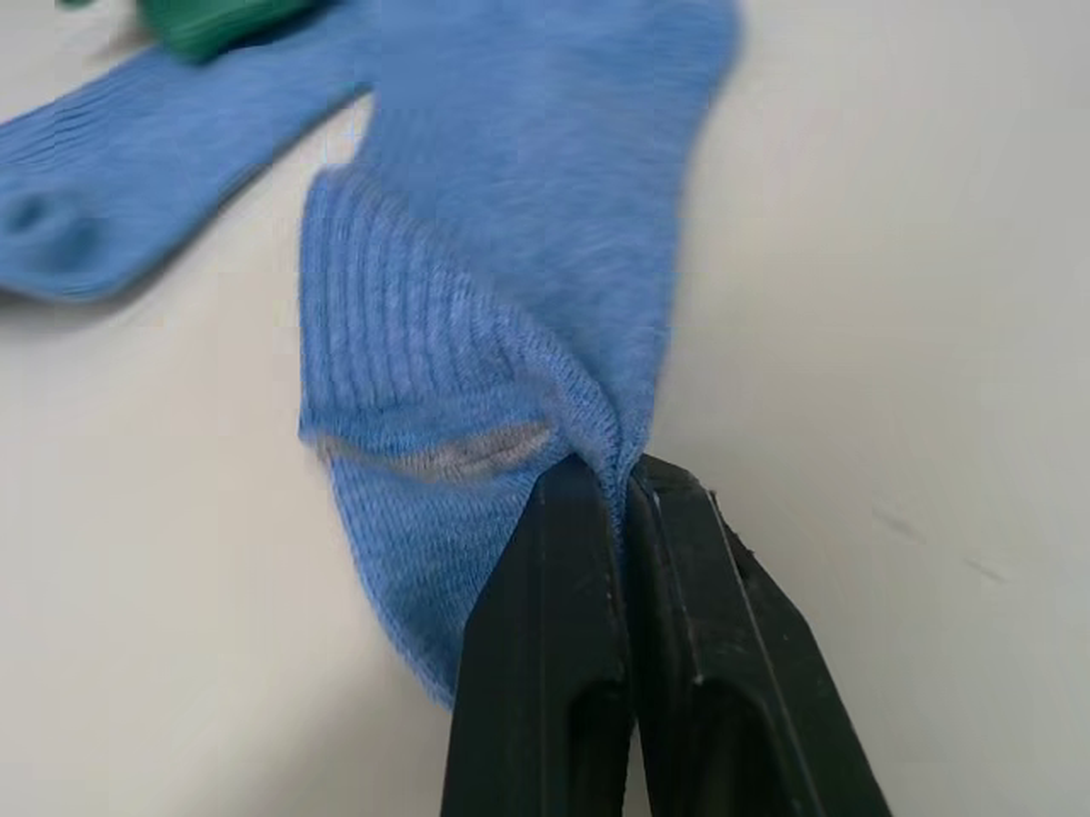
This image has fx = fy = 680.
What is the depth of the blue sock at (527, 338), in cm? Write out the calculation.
Actual span ~ 6.3 cm
Endpoints: (300, 288), (658, 367)
Apparent span = sqrt((658 - 300)**2 + (367 - 288)**2) = 367 px
Depth = focal length * actual span / apparent span = 680 * 6.3 / 367 = 11.7 cm
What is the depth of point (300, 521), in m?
0.111
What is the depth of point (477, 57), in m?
0.159
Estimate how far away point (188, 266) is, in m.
0.159
